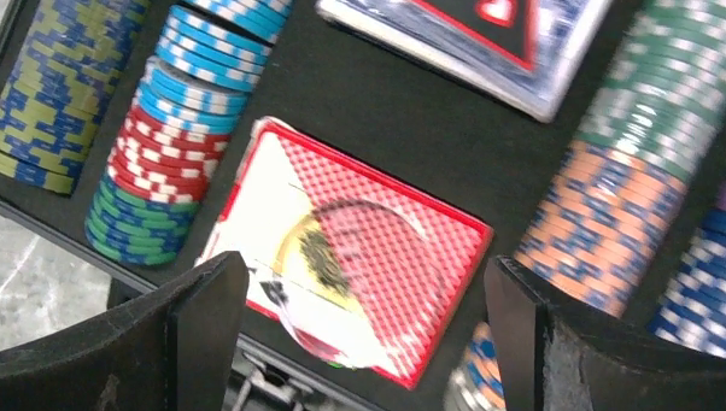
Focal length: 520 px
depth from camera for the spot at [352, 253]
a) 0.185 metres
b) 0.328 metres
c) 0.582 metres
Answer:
a)
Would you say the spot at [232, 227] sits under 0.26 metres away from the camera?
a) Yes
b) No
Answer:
a)
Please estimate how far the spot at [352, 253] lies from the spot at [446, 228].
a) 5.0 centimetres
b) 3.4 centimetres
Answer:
b)
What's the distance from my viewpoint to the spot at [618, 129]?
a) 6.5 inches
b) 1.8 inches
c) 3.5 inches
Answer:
a)
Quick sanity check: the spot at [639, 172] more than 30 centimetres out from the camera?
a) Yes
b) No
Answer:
b)
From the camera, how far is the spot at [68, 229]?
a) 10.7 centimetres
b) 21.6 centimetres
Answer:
b)
